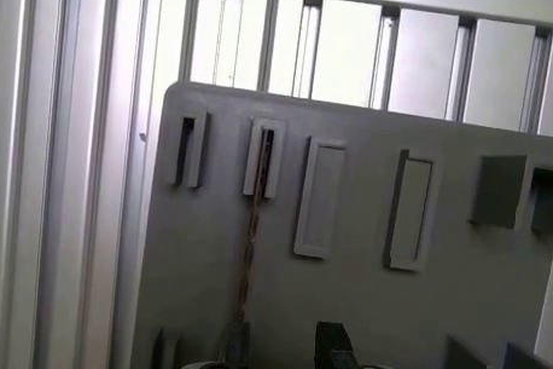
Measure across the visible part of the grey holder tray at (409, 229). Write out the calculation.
Actual size: about 20.4 cm
Edge pixels: (145, 257), (538, 316)
Size in the image = sqrt((538 - 145)^2 + (316 - 257)^2) = 397 px
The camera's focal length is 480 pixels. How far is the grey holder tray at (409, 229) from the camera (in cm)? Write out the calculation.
Distance = focal length * actual size / size in the image = 480 * 20.4 / 397 = 24.7 cm
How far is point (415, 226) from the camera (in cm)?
23.2
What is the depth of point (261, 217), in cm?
23.5
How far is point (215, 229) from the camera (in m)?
0.24
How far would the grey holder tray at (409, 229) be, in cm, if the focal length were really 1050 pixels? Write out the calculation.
Distance = focal length * actual size / size in the image = 1050 * 20.4 / 397 = 54.0 cm
